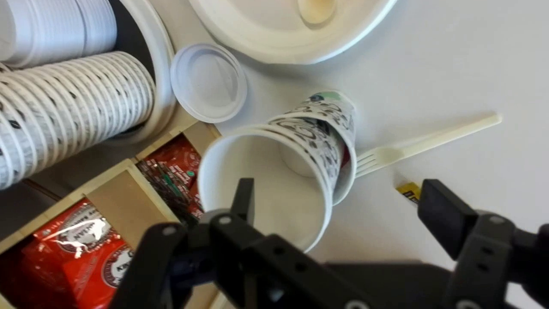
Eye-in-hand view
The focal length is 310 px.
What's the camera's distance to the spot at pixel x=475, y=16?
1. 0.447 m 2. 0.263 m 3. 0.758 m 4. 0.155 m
2
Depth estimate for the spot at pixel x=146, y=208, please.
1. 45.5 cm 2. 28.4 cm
2
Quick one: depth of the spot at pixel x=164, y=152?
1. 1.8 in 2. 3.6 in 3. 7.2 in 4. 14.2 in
4
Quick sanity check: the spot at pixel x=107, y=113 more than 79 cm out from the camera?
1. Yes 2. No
2
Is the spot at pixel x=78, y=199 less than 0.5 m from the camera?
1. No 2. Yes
2
